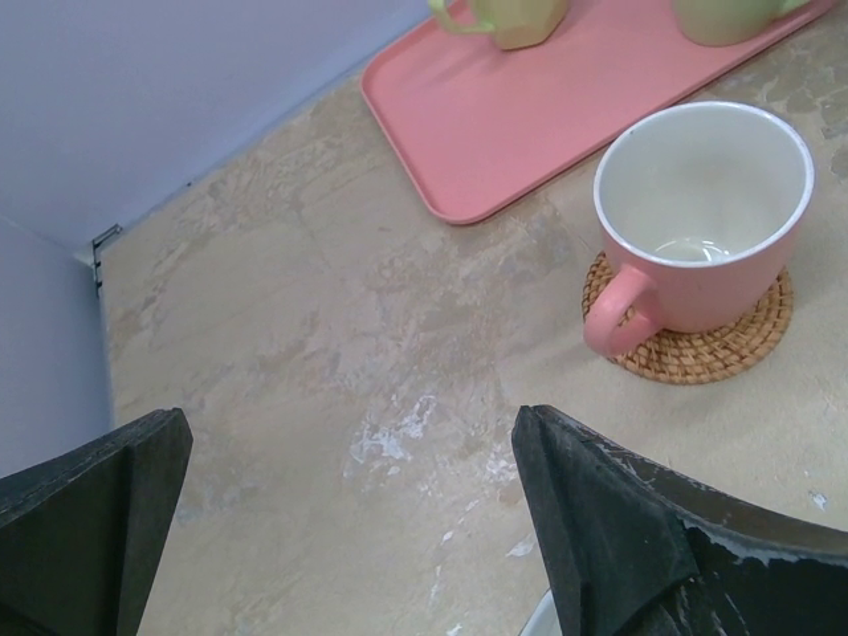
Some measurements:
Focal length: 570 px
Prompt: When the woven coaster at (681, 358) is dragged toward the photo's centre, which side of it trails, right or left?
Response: right

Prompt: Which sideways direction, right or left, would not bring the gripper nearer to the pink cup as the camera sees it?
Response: left

